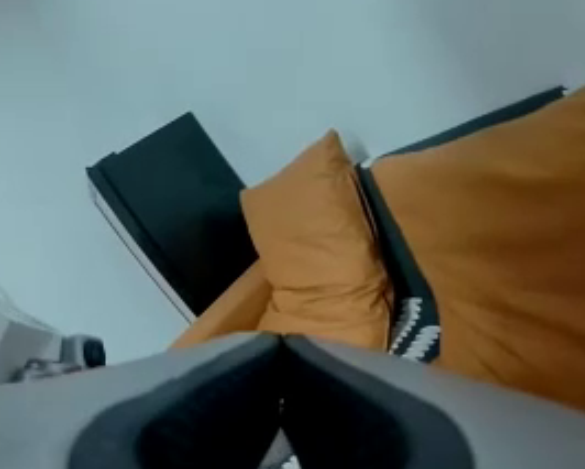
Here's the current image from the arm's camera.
<question>Compute the depth of the surface at (313, 84) in camera coordinates. Report lengths in metres.</question>
<answer>0.63 metres</answer>
<question>What's the straight distance from the surface at (181, 340) over to the surface at (86, 201) (metres)?</question>
<answer>0.94 metres</answer>
<question>Report the depth value at the surface at (27, 89). Report lengths in metres.</question>
<answer>1.23 metres</answer>
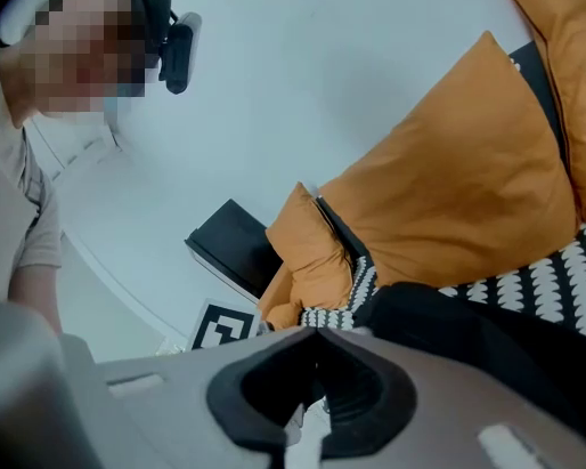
<question>Compute the depth of the surface at (266, 103) in camera coordinates. Report lengths in metres.</question>
<answer>0.52 metres</answer>
<question>What's the straight distance from the surface at (425, 218) over to the surface at (289, 316) (metres)?</question>
<answer>0.60 metres</answer>
<question>Report the depth value at the surface at (425, 218). Report lengths in metres.</question>
<answer>0.27 metres</answer>
